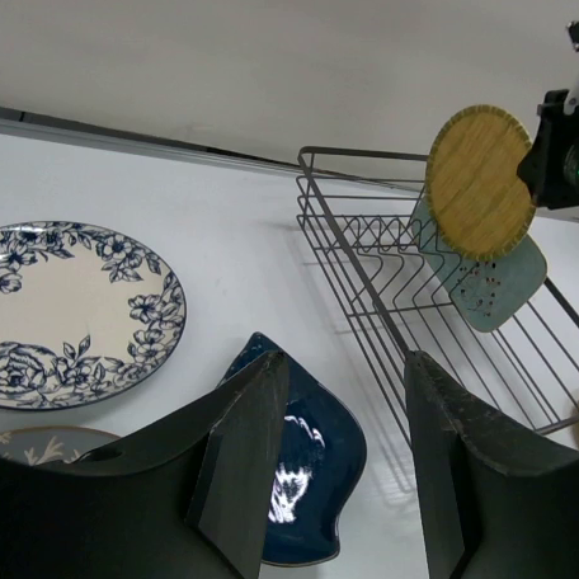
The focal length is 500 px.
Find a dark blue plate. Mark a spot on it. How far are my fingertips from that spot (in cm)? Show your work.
Where the fingertips would meet: at (343, 358), depth: about 14.9 cm
Dark blue plate: at (324, 450), depth: about 43.4 cm
Forward = object depth - fingertip depth = 43.4 - 14.9 = 28.5 cm
Right of the fingertips: about -2.8 cm
Down from the fingertips: about 11.1 cm
Total distance = sqrt(forward^2 + right^2 + down^2) = sqrt(28.5^2 + (-2.8)^2 + 11.1^2) = 30.7 cm
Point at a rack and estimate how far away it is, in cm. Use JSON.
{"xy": [532, 367], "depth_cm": 65.2}
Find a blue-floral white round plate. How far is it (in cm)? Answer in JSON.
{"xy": [70, 310], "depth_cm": 45.8}
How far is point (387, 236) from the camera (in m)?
0.727
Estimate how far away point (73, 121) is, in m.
0.634
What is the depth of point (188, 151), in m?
0.680
